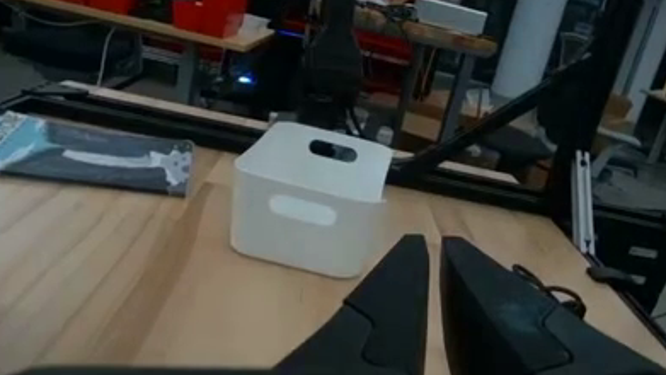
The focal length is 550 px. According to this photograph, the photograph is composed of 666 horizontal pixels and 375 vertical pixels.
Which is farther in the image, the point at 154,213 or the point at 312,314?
the point at 154,213

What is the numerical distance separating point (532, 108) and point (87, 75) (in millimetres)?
2565

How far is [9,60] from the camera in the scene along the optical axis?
361.5 cm

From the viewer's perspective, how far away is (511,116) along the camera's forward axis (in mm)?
750

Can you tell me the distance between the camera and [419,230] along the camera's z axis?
0.654 meters

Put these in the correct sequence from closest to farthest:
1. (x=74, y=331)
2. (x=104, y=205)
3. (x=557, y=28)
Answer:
(x=74, y=331), (x=104, y=205), (x=557, y=28)

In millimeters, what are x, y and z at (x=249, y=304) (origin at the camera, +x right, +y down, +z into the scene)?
(-64, 92, 448)

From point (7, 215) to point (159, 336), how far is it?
206mm

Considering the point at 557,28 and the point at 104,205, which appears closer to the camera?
the point at 104,205

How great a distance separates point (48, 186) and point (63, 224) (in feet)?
0.263

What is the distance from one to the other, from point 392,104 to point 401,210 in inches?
100.51

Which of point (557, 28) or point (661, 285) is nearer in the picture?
point (661, 285)

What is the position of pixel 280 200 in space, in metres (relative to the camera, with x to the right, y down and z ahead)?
(-0.048, 0.012, 0.523)

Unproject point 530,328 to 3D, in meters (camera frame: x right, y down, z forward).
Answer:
(0.025, 0.017, 0.067)

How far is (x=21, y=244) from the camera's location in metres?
0.460

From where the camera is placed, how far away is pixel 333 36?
71.3cm

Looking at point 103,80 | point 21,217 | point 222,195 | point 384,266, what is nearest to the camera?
point 384,266

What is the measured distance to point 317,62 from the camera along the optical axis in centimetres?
71.0

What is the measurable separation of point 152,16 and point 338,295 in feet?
6.480

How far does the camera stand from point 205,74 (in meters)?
2.622

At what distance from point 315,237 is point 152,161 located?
0.248 meters

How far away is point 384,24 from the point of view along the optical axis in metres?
2.424

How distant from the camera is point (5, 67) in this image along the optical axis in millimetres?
3491
